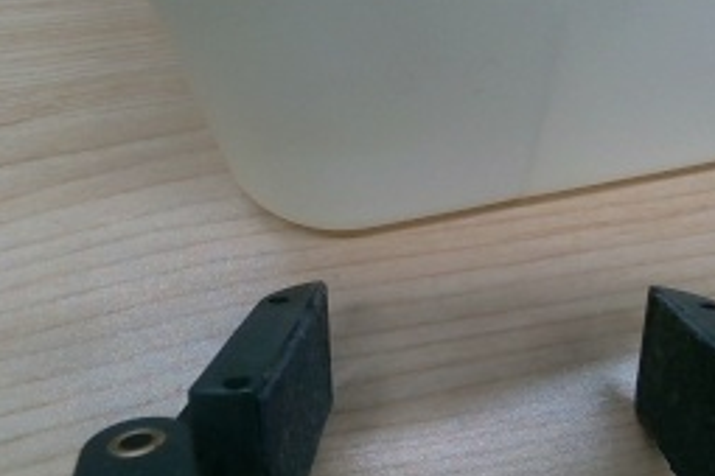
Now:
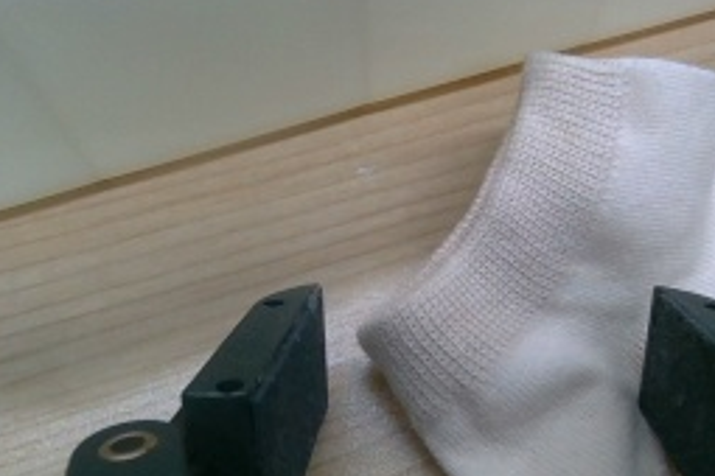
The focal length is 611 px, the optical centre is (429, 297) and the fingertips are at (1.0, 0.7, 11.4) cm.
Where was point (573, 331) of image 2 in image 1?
out of view
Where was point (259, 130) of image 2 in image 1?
[670, 166]
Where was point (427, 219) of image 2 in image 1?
out of view
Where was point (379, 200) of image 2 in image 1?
out of view
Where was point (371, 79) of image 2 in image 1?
out of view
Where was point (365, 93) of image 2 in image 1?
out of view
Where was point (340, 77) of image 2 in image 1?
out of view
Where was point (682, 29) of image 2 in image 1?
out of view
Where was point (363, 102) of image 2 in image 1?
out of view
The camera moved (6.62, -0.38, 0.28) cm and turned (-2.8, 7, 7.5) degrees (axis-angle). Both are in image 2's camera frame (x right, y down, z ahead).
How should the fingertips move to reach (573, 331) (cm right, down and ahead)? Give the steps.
Match in image 1: out of view, so can't triangulate
Estimated depth ≈ 10.0 cm
Right of the camera = (x - centre x) · depth / focal length = (573 - 429) · 10.0 / 611 = 2.4 cm
Down from the camera = (y - centre y) · depth / focal length = (331 - 297) · 10.0 / 611 = 0.6 cm
From the fingertips = (right, down, depth) - fingertips = (2.4, 0.6, 10.0) - (1.0, 0.7, 11.4) = (1.4, -0.1, -1.4) cm
Between the fingers? yes
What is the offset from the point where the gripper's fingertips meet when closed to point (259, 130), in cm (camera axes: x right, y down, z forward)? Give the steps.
Match in image 1: (670, 166)
Lens distortion: small
Corrected for the turn = (670, 166) rotated by (2.8, -7, -7.5) degrees = (570, 115)
Parallax in x = 570 - 259 = 311 px
Pixels from centre = 570 - 429 = 141 px
Depth = (focal length · move right - pixels from centre · move ahead) / parallax = (611 · 6.62 - 141 · 0.28) / 311 = (4044.82 - 39.48) / 311 = 4005.34 / 311 = 12.9 cm
Right of the camera = (x - centre x) · depth / focal length = (259 - 429) · 12.9 / 611 = -3.6 cm
Down from the camera = (y - centre y) · depth / focal length = (130 - 297) · 12.9 / 611 = -3.5 cm
From the fingertips = (right, down, depth) - fingertips = (-3.6, -3.5, 12.9) - (1.0, 0.7, 11.4) = (-4.6, -4.2, 1.5) cm
Between the fingers? no
